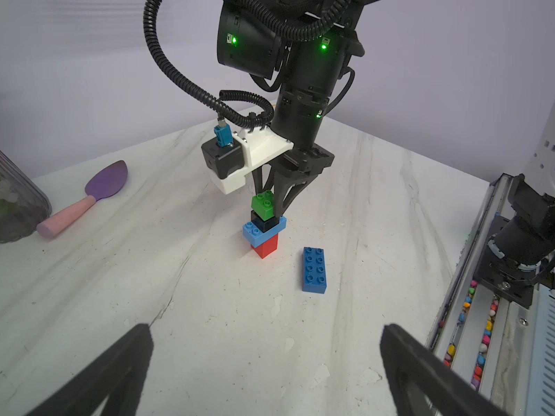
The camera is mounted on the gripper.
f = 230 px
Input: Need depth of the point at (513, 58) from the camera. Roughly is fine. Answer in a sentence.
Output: That's 53 cm.
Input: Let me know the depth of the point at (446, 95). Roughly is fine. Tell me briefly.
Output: 64 cm, roughly.
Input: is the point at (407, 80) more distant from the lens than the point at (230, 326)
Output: yes
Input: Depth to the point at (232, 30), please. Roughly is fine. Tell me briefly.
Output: About 21 cm.
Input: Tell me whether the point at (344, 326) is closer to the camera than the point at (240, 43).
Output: no
